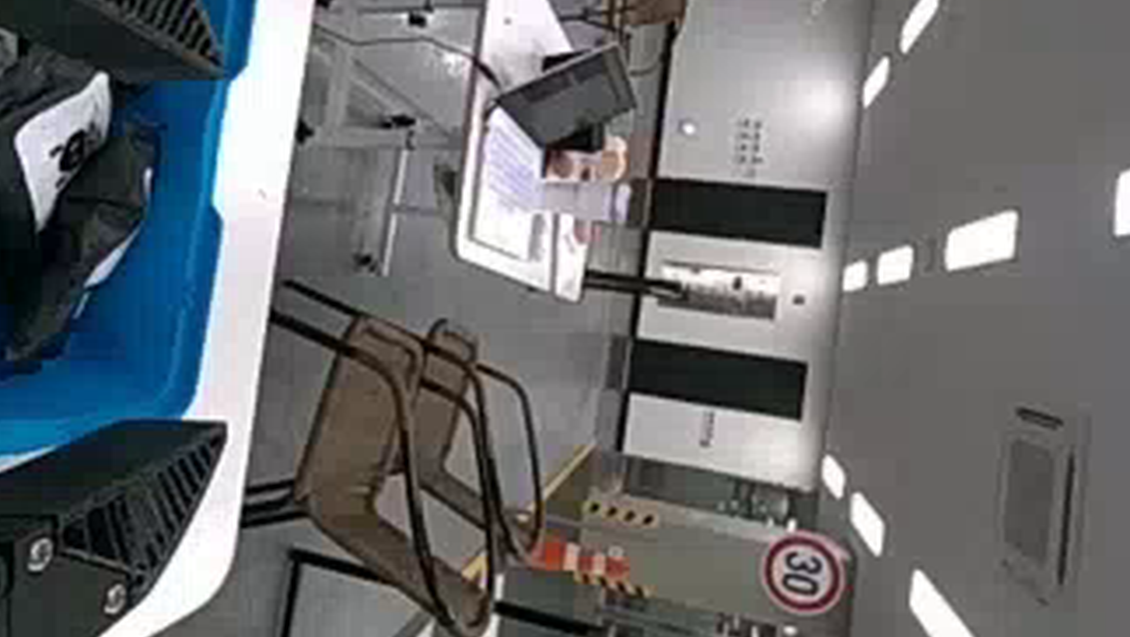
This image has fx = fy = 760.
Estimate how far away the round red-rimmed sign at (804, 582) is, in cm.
446.6
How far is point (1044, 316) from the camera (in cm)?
388.2
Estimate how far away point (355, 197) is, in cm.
241.2
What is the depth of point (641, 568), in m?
7.692
